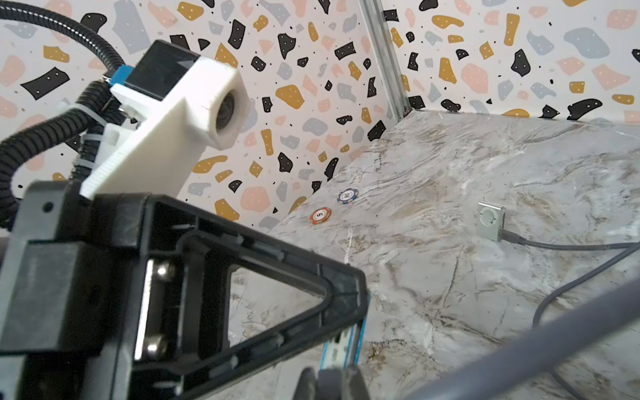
The point at (196, 141) further away than the point at (368, 125)?
=> nope
How far from the camera would you say the point at (514, 81) is? No need to be exact.
=> 601 mm
Please report the distance between the lens and the point at (292, 344). No need to be exact.
=> 112 mm
What's the spatial distance between the point at (129, 149) and the point at (514, 81)? No need to be exact.
=> 651 mm
How far does the point at (480, 330) lie from the point of view of this shot? No need to be exact.
=> 342 mm
